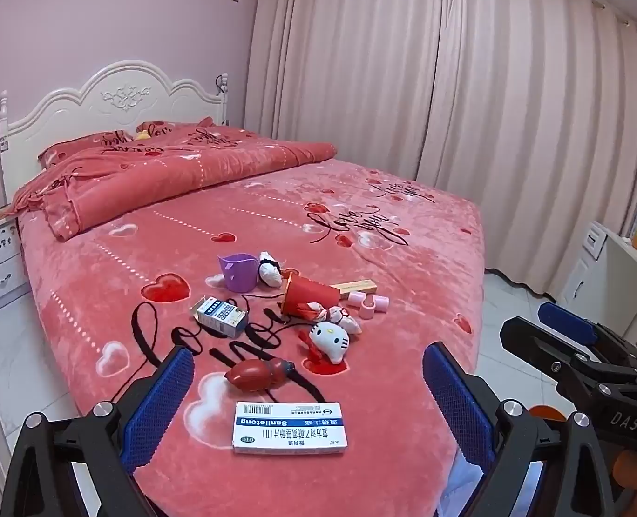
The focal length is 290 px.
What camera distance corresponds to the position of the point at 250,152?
3.921 feet

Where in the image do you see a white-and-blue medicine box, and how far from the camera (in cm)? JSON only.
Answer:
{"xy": [290, 427], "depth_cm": 24.7}

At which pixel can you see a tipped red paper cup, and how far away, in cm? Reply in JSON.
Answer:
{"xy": [311, 297], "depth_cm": 40.3}

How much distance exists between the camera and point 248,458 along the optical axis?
0.735 feet

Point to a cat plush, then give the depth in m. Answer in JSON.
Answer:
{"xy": [330, 341], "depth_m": 0.363}

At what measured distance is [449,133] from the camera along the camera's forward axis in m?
1.59

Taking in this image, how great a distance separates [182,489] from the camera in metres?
0.18

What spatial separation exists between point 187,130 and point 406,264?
1566 millimetres

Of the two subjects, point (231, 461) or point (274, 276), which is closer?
point (231, 461)

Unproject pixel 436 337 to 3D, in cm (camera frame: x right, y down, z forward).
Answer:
(19.7, 12.9, 43.7)

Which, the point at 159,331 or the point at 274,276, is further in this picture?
the point at 274,276

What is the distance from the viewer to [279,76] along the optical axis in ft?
6.61

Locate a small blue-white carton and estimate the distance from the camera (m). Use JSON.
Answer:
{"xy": [220, 316], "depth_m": 0.379}

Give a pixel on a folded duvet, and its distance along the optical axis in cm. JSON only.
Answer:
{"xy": [169, 171], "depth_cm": 82.8}

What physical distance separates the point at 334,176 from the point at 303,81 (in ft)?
3.86

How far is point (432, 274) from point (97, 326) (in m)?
0.67

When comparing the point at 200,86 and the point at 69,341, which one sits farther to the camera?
the point at 200,86

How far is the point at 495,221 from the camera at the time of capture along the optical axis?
66.69 inches

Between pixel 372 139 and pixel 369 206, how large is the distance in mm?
1161

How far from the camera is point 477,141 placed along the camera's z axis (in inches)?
61.02

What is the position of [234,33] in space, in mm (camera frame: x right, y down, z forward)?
(-698, -1996, 1862)

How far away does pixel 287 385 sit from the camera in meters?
0.32

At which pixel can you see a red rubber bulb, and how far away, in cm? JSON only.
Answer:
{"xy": [258, 374], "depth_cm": 29.9}
